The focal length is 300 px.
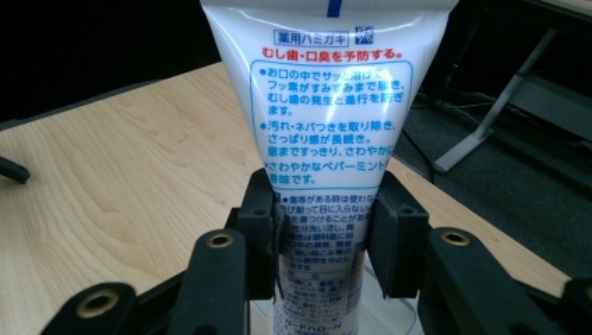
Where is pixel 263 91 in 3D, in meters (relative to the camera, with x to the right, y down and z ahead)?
(-0.008, -0.018, 0.073)

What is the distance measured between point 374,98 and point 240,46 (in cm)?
3.4

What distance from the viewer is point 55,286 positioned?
287 mm

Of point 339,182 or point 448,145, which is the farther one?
point 448,145

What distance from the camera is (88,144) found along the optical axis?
0.414 meters

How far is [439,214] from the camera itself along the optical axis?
395 mm

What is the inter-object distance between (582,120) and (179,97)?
1550 mm

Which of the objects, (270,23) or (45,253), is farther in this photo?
(45,253)

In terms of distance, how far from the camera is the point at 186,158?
41.5 centimetres

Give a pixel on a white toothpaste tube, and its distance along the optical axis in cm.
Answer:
(328, 105), 7.3 cm

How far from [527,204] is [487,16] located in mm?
991

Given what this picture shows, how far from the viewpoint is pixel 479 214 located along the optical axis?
126.4cm

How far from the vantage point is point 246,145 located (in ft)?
1.455

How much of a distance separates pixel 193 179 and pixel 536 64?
1.588 metres

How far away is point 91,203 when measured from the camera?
0.352 meters

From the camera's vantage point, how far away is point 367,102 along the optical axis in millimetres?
73

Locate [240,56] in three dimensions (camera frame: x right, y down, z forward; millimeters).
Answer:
(-13, -26, 71)

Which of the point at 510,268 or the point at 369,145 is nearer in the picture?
the point at 369,145
